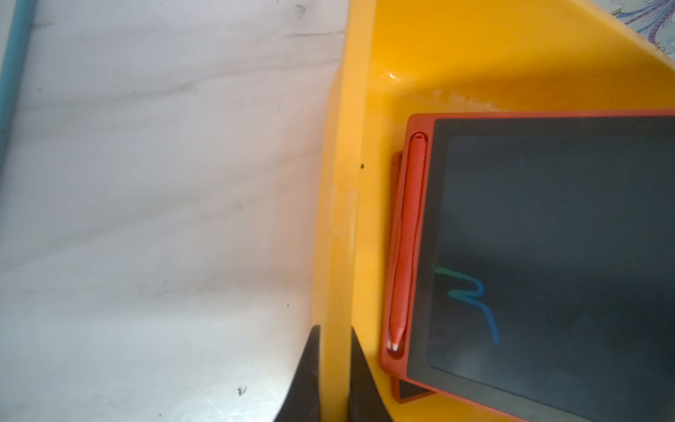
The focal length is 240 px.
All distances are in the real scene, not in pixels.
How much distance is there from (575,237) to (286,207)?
13.8 cm

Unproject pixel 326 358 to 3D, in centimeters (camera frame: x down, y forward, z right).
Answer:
(3.7, 6.1, -0.2)

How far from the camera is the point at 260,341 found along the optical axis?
0.410 feet

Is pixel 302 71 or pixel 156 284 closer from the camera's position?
pixel 156 284

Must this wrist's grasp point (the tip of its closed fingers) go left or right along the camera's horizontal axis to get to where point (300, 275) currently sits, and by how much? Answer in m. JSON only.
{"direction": "left", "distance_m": 0.019}

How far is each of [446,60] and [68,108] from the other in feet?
0.619

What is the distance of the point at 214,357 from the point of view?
0.117 m

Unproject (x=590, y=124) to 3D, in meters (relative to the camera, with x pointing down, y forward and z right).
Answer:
(-0.034, 0.106, 0.115)

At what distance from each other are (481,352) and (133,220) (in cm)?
16.9

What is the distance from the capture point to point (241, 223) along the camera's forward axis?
124 mm

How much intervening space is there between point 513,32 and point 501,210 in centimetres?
8.6

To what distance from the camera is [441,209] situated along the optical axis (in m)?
0.120

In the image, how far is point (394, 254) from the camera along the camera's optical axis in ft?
0.425

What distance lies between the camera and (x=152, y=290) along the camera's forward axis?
110 mm

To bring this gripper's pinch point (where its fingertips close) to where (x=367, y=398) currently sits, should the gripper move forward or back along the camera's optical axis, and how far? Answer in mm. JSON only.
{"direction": "back", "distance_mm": 35}

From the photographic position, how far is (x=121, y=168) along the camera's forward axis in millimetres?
108

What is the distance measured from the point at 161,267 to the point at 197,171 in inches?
1.80

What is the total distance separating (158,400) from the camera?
0.109 m

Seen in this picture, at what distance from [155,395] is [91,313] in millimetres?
45

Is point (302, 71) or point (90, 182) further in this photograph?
point (302, 71)

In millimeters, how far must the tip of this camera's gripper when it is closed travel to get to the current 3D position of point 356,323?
41

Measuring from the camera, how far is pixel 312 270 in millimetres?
136

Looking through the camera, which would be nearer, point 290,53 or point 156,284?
point 156,284

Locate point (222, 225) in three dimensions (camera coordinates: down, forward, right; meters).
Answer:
(0.009, 0.121, -0.057)

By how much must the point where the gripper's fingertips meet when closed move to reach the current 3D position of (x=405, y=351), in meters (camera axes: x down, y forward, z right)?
(0.018, 0.023, 0.036)
